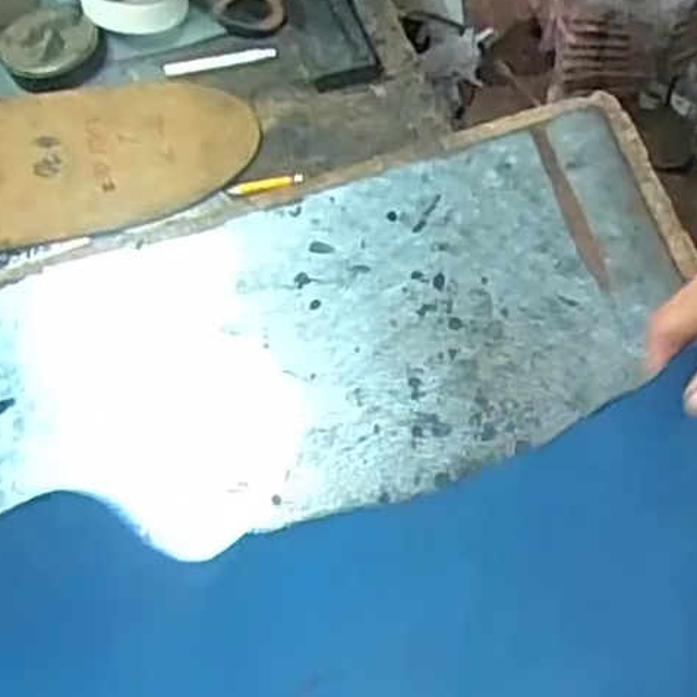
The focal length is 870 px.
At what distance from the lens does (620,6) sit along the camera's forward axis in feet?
5.449

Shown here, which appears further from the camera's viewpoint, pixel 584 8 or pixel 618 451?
pixel 584 8

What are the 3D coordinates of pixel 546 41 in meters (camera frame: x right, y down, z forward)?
(0.441, -0.666, 1.933)

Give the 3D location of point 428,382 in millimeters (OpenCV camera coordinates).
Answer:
(51, 22, 539)

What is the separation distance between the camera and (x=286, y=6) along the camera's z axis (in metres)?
0.765

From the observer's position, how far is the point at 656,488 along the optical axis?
0.408 m

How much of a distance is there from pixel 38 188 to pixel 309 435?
30.5 centimetres

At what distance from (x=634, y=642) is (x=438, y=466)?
0.532ft

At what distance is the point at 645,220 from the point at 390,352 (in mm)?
190

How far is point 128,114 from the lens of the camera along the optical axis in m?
0.722

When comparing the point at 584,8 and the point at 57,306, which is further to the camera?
the point at 584,8

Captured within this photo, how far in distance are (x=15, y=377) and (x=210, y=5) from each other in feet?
1.228

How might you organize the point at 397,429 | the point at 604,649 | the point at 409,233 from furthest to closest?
the point at 409,233
the point at 397,429
the point at 604,649

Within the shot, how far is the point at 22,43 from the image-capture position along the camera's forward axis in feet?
2.497

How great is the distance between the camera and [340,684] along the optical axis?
0.394 metres

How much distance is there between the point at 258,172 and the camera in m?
0.677

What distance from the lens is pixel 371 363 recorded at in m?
0.554

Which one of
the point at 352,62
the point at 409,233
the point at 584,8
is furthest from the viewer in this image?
the point at 584,8

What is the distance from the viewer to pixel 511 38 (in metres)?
2.110

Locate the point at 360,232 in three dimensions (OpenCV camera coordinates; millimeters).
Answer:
(11, -77, 602)

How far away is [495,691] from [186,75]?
55.2 cm

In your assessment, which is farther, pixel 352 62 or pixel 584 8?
pixel 584 8

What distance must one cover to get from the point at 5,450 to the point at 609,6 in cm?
148.3
